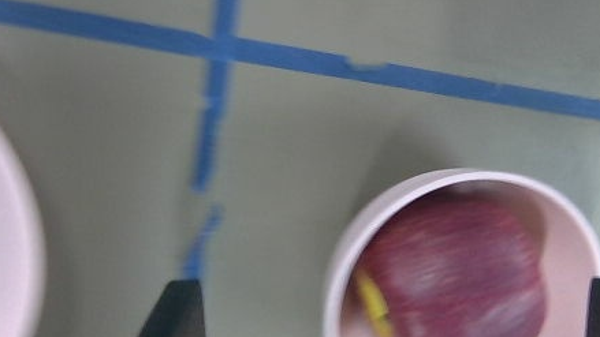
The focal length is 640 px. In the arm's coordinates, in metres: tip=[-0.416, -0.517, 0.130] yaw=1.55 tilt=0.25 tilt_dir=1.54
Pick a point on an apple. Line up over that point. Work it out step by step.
Apple: at (450, 289)
Going straight down, the gripper lands at: (308, 171)
Gap right in the image ≈ 0.045 m
Gap up in the image ≈ -0.035 m
Image right, in the arm's axes = (cos(yaw), sin(yaw)) = (cos(1.55), sin(1.55)) = (0.021, 1.000)
Image up, in the arm's axes = (-sin(yaw), cos(yaw)) = (-1.000, 0.021)
Move = gap right × image right + gap up × image up = 0.045 × (0.021, 1.000) + (-0.035) × (-1.000, 0.021) = (0.036, 0.044) m
Goal = tip + move = (-0.416, -0.517) + (0.036, 0.044) = (-0.380, -0.473) m
Distance to move = √(0.036² + 0.044²) = 0.057 m
Lined up already (within 0.02 m)? 0.057 ≥ 0.02, so no
